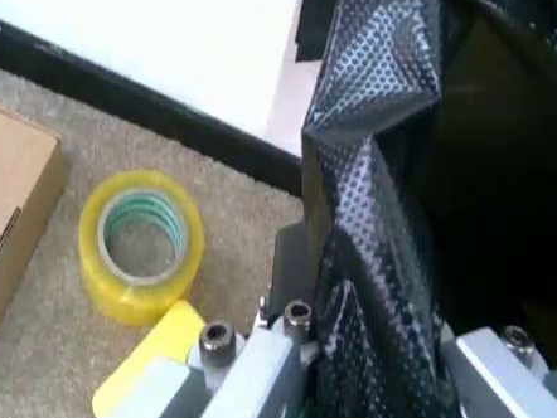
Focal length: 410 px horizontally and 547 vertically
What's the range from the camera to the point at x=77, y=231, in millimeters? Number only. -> 457
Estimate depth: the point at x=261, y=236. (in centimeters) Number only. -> 53.4
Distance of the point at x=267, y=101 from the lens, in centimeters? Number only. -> 50.0
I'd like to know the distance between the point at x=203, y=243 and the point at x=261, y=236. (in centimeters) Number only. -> 9.8
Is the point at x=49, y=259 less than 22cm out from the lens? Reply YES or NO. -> NO
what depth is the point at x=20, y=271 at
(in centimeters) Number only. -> 41.3
